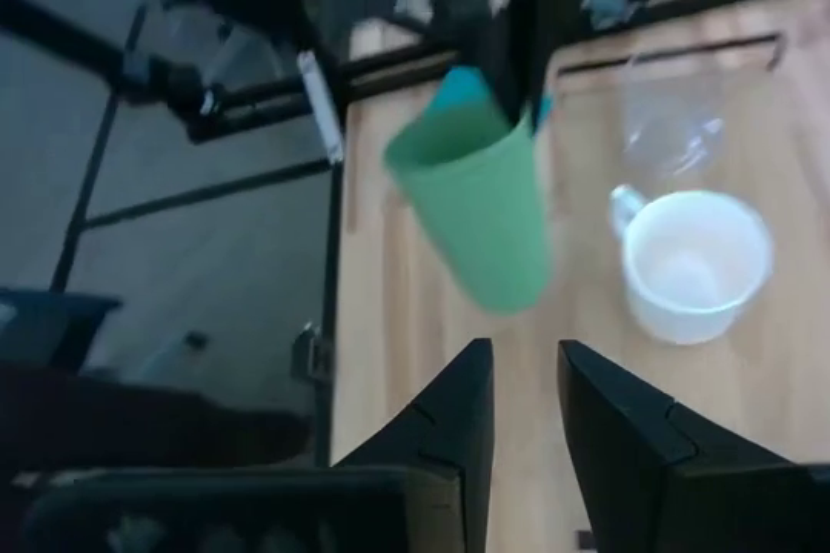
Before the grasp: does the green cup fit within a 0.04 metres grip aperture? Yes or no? No.
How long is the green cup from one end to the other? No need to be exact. It comes to about 0.13 metres.
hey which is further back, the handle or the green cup The handle, by depth.
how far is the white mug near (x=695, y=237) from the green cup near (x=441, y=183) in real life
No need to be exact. I get 0.19 metres.
